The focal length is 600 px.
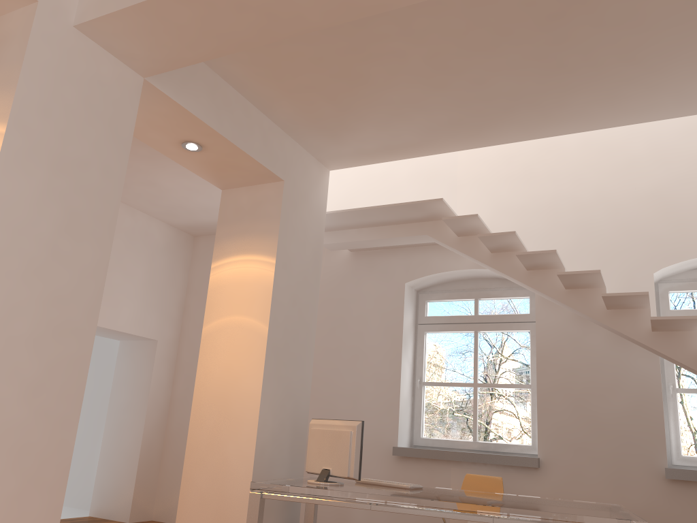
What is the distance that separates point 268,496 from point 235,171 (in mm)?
2415

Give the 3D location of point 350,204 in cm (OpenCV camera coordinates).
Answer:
(2, -64, 682)

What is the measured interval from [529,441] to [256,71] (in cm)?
543

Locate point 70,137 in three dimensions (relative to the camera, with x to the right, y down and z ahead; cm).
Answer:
(-141, -63, 307)

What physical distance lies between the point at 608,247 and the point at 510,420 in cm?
288

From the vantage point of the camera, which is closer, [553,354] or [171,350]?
[553,354]

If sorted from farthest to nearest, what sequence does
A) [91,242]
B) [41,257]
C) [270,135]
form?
1. [270,135]
2. [91,242]
3. [41,257]

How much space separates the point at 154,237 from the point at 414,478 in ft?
13.2

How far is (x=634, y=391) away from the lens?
16.4ft

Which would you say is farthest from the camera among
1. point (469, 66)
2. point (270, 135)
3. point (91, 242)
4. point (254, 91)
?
point (270, 135)

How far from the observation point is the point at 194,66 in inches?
156

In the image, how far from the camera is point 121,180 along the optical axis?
3345 mm

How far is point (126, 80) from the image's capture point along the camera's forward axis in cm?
343

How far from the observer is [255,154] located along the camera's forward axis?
4510 millimetres

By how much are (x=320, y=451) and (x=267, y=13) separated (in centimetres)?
279

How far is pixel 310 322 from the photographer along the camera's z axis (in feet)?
16.6

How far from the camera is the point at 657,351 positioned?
14.6ft

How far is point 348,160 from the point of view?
5.32m

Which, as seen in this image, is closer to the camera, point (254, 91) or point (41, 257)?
point (41, 257)

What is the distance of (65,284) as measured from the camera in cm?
299

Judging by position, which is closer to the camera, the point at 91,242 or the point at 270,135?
the point at 91,242

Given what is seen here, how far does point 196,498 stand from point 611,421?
3376 millimetres

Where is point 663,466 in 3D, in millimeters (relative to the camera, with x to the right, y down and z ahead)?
(2488, 1616, 4770)
